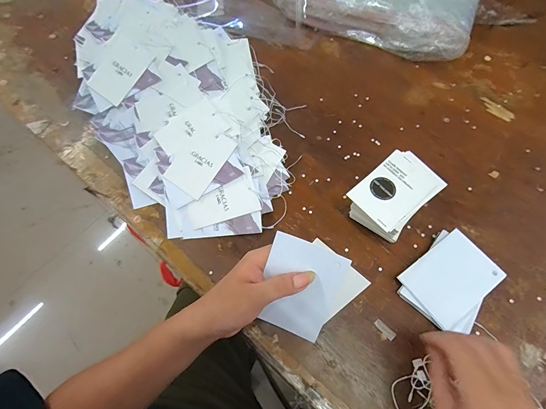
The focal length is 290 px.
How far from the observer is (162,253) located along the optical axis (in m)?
0.364

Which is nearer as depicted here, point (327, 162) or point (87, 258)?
point (327, 162)

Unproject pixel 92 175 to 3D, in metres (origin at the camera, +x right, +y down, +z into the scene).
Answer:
(-0.252, -0.041, 0.411)

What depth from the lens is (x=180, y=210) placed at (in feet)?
1.235

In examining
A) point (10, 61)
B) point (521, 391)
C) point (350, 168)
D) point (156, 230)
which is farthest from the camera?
point (10, 61)

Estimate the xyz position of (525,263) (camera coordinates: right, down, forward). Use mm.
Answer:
(302, 70, 352)

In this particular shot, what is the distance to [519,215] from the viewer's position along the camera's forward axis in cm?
37.7

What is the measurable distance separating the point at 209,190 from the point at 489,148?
393 mm

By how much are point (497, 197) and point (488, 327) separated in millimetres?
168

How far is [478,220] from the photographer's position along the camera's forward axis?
0.377 metres

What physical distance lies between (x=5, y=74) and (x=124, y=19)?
22.4cm

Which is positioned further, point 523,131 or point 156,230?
point 523,131

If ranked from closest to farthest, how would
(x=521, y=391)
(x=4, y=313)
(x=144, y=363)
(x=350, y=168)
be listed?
1. (x=521, y=391)
2. (x=144, y=363)
3. (x=350, y=168)
4. (x=4, y=313)

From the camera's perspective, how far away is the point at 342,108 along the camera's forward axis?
45.4cm

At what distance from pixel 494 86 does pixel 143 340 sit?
0.603 metres

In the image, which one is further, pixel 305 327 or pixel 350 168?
pixel 350 168

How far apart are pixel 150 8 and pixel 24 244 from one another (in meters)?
1.051

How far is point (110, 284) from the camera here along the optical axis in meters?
1.050

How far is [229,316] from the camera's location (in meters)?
0.263

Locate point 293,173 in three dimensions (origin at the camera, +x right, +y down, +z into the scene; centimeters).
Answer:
(2.8, -4.3, 40.6)

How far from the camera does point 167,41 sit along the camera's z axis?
0.423 meters

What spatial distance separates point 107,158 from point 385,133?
0.406 metres

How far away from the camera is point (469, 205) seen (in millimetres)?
385
